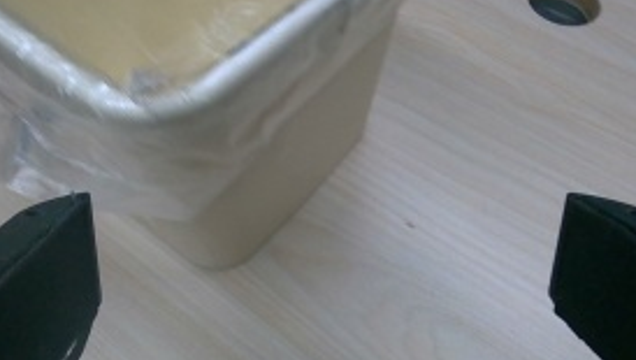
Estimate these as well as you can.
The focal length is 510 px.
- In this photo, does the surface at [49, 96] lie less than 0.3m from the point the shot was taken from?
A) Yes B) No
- A)
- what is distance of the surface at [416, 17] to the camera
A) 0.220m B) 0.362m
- B)
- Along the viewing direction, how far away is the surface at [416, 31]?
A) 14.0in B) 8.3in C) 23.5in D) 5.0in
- A)
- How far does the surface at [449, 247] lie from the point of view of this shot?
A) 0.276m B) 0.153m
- A)
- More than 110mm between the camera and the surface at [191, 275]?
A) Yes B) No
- A)
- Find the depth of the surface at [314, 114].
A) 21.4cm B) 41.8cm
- A)
